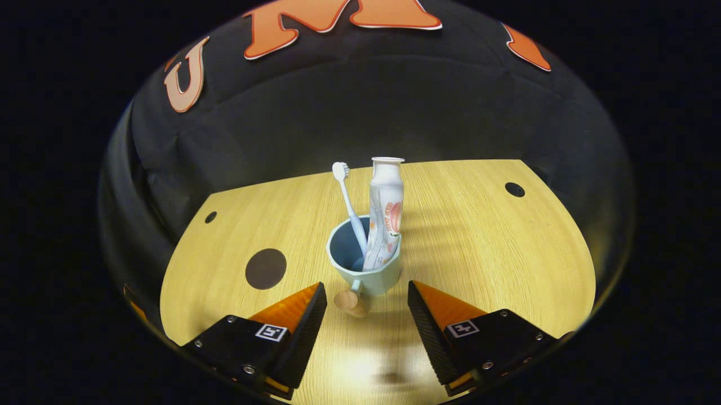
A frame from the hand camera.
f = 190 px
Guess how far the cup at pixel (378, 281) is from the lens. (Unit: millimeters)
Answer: roughly 179 mm
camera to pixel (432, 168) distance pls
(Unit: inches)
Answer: roughly 16.4 in
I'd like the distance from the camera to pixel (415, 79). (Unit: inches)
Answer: roughly 9.1 in
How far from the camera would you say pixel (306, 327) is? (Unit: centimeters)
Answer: roughly 8.3 cm
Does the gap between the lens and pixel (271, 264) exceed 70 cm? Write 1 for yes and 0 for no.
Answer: 0
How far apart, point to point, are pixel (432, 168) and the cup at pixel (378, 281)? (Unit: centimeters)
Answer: roughly 34.9 cm
